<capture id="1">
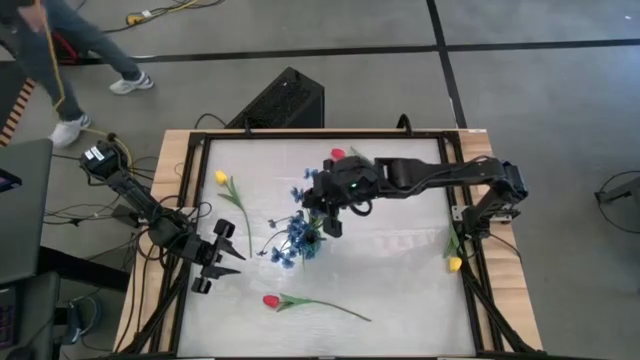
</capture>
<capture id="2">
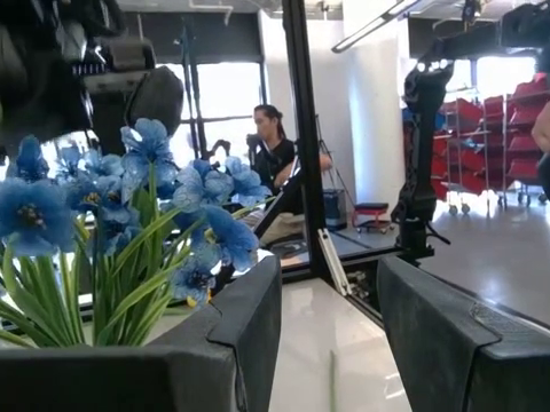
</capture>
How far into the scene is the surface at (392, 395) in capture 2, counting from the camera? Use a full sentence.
The z-distance from the camera to the surface at (392, 395) in capture 2 is 0.399 metres.
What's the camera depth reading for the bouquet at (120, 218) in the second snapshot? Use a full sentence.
In camera coordinates, the bouquet at (120, 218) in the second snapshot has a depth of 0.205 metres.
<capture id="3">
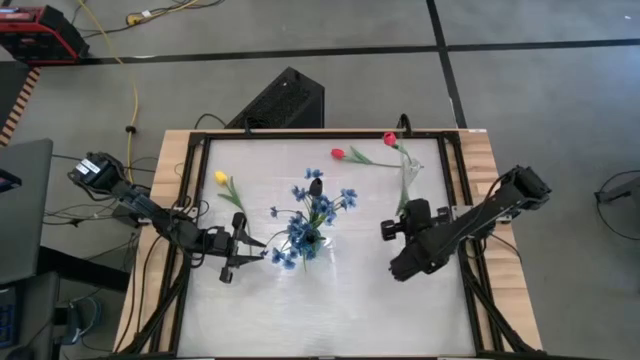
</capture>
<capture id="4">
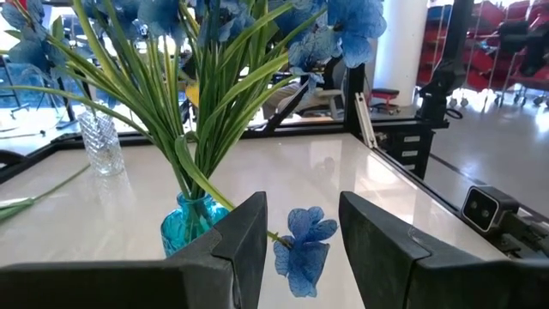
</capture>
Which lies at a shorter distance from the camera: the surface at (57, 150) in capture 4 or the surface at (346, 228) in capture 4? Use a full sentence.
The surface at (57, 150) in capture 4 and the surface at (346, 228) in capture 4 differ in depth, and the closer of them is the surface at (346, 228) in capture 4.
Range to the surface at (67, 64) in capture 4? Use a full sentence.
The depth of the surface at (67, 64) in capture 4 is 0.182 metres.
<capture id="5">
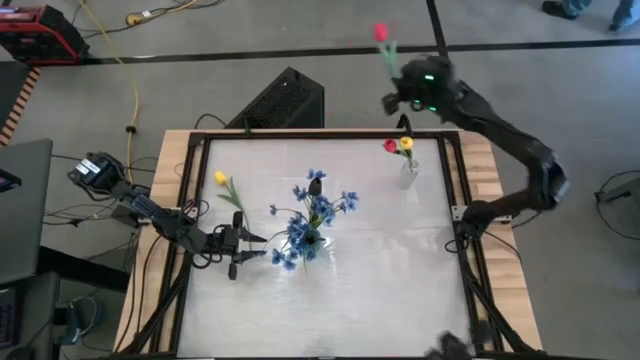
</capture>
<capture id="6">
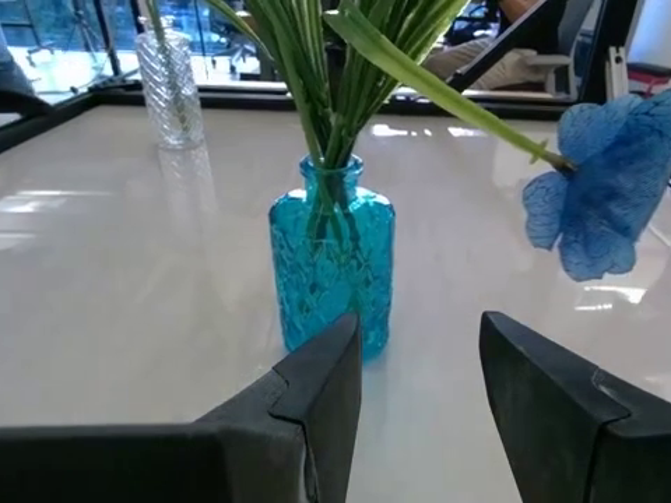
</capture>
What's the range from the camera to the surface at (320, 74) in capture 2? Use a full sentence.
The estimated depth of the surface at (320, 74) in capture 2 from the camera is 4.641 metres.
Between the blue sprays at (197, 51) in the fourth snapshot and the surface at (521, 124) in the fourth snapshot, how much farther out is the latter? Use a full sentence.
Depth-wise, the surface at (521, 124) in the fourth snapshot exceeds the blue sprays at (197, 51) in the fourth snapshot by 3.639 metres.
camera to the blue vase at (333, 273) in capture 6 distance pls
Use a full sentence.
The camera is separated from the blue vase at (333, 273) in capture 6 by 0.227 metres.
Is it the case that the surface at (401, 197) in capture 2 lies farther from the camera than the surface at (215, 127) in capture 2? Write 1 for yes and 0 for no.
0
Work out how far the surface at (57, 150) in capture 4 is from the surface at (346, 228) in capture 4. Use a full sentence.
From the surface at (57, 150) in capture 4 to the surface at (346, 228) in capture 4 it is 0.776 metres.
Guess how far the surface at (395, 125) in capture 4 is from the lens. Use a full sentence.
Seen from the camera, the surface at (395, 125) in capture 4 lies at a depth of 0.742 metres.
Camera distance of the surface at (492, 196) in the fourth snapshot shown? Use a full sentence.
The surface at (492, 196) in the fourth snapshot shown appears at a camera distance of 0.323 metres.
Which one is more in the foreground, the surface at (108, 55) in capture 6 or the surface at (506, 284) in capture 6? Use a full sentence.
Looking at the surface at (108, 55) in capture 6 and the surface at (506, 284) in capture 6, the camera sits closer to the surface at (506, 284) in capture 6.
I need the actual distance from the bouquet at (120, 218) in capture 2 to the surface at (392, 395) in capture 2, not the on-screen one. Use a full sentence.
The distance separating the bouquet at (120, 218) in capture 2 and the surface at (392, 395) in capture 2 is roughly 0.352 metres.
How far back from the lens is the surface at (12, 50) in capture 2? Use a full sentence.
The distance between the lens and the surface at (12, 50) in capture 2 is 0.241 metres.
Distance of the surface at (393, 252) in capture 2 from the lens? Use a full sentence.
Measured from the camera, the surface at (393, 252) in capture 2 is 0.845 metres away.
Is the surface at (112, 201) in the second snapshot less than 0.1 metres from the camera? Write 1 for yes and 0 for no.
0
